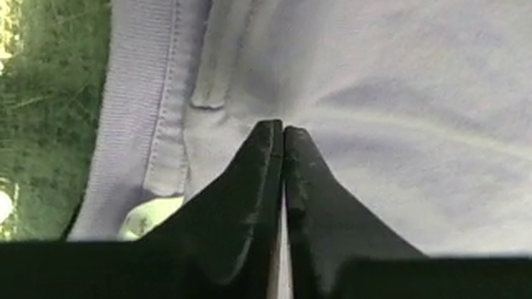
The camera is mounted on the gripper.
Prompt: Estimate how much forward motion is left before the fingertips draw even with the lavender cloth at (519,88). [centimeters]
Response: 3 centimeters.

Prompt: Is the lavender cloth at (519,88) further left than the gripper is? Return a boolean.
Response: False

